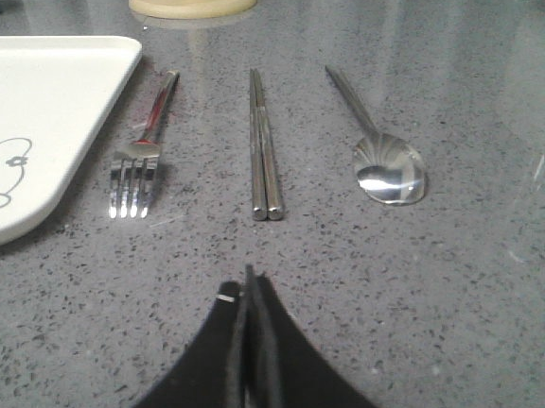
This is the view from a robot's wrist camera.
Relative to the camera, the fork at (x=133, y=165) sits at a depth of 24.1cm.
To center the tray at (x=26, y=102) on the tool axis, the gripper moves 15.2cm to the left and 1.2cm up.
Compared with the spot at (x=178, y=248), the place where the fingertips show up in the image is lower.
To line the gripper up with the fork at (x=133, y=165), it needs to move 5.8cm to the left.
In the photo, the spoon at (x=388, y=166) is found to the right of the gripper.
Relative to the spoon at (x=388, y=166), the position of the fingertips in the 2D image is lower.
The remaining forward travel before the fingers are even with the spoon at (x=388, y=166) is 14.1cm.
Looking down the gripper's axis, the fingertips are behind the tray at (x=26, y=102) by 22.8cm.
